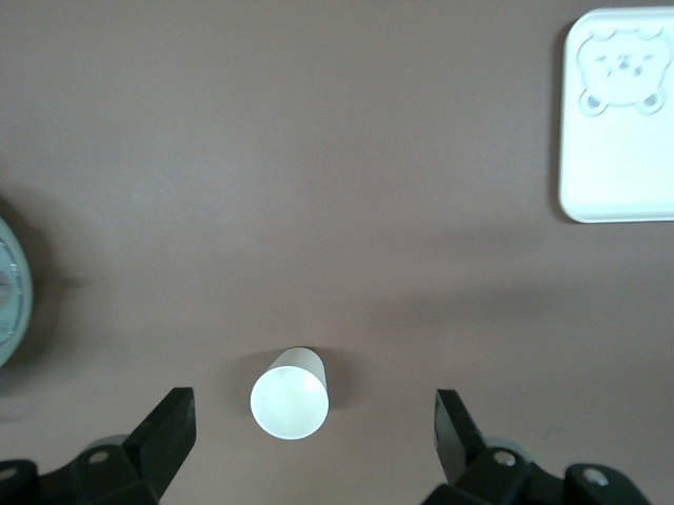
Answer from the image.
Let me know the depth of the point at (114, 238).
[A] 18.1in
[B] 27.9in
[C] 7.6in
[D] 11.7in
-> [A] 18.1in
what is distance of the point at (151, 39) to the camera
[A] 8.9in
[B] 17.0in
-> [B] 17.0in
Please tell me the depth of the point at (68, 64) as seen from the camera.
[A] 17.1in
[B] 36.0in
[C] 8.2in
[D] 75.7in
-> [A] 17.1in
